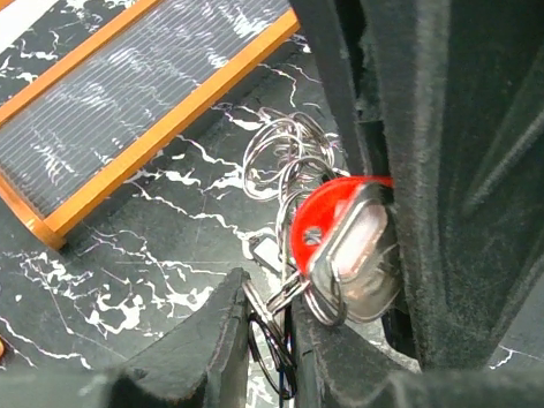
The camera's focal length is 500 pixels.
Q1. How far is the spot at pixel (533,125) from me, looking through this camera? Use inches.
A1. 3.3 in

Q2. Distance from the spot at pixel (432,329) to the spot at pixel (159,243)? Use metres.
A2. 0.307 m

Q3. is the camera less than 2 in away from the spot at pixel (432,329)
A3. no

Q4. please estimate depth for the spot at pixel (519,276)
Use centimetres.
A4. 9.5 cm

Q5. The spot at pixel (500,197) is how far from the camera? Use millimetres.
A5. 89 mm

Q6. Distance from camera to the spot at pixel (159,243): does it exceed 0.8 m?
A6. no

